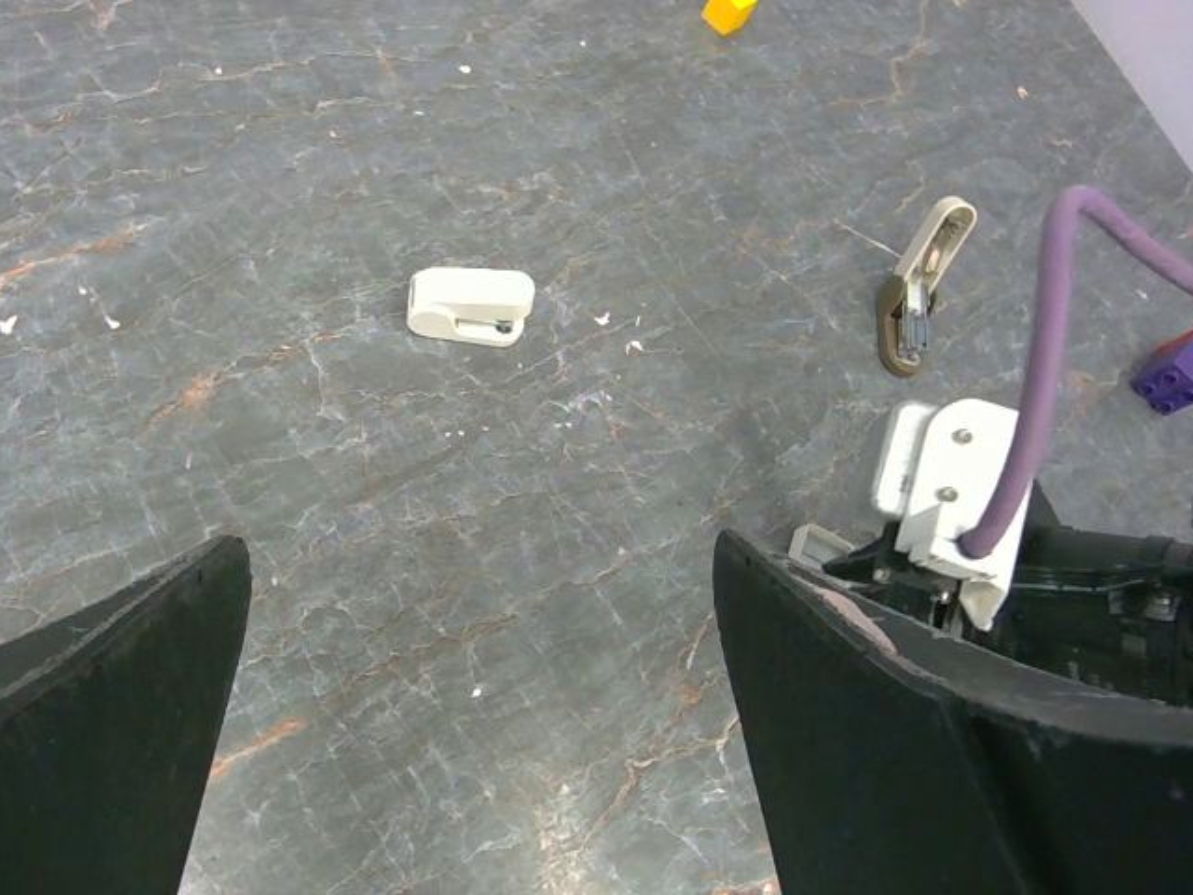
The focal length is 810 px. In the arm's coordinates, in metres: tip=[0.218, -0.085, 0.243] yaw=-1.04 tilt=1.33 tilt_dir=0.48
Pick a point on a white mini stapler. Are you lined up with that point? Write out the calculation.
White mini stapler: at (472, 302)
Spot straight below the gripper: (370, 715)
Error right in the image ≈ 0.037 m
Error up in the image ≈ 0.204 m
Image right, in the arm's axes = (cos(yaw), sin(yaw)) = (cos(-1.04), sin(-1.04)) = (0.506, -0.862)
Image up, in the arm's axes = (-sin(yaw), cos(yaw)) = (0.862, 0.506)
Move = error right · image right + error up · image up = 0.037 · (0.506, -0.862) + 0.204 · (0.862, 0.506) = (0.195, 0.071) m
Target = tip + move = (0.218, -0.085) + (0.195, 0.071) = (0.413, -0.014) m
Length of the move = √(0.195² + 0.071²) = 0.208 m
Lined up (within 0.02 m)? 0.208 ≥ 0.02, so no
